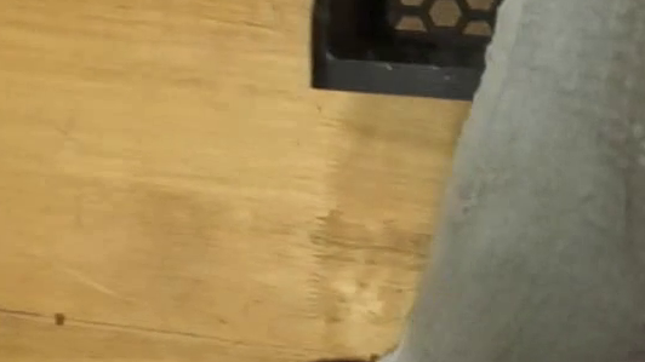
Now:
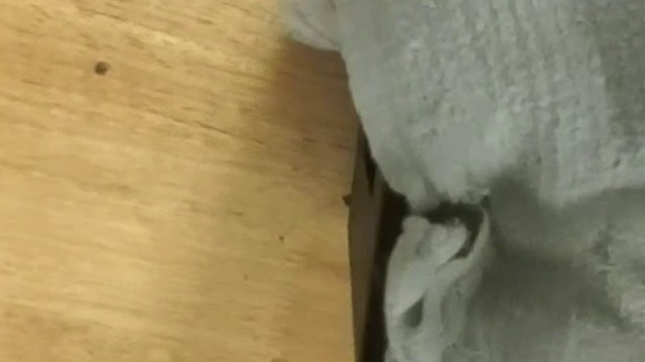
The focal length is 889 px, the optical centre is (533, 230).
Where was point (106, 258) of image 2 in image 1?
[193, 139]
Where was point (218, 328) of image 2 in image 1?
[283, 188]
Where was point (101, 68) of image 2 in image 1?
out of view
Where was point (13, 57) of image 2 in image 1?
out of view
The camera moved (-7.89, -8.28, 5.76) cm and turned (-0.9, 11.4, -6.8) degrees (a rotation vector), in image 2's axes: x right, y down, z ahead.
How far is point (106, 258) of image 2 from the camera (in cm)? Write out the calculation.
Same point in image 1: (193, 139)
Lens distortion: small
Corrected for the turn = (193, 139) rotated by (0.9, -11.4, 6.8) degrees = (-14, 60)
Parallax in y = 60 − 258 = -198 px
Pixels from centre = 60 − 230 = -170 px
Depth = (focal length × move down − pixels from centre × move ahead) ÷ parallax = (889 × (-8.28) − (-170) × 5.76) ÷ (-198) = (-7360.92 − (-979.2)) ÷ (-198) = -6381.72 ÷ (-198) = 32.2 cm
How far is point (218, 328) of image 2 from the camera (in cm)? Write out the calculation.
Same point in image 1: (283, 188)
Lens distortion: small
Corrected for the turn = (283, 188) rotated by (0.9, -11.4, 6.8) degrees = (86, 127)
Parallax in y = 127 − 328 = -201 px
Pixels from centre = 127 − 230 = -103 px
Depth = (focal length × move down − pixels from centre × move ahead) ÷ parallax = (889 × (-8.28) − (-103) × 5.76) ÷ (-201) = (-7360.92 − (-593.28)) ÷ (-201) = -6767.64 ÷ (-201) = 33.7 cm
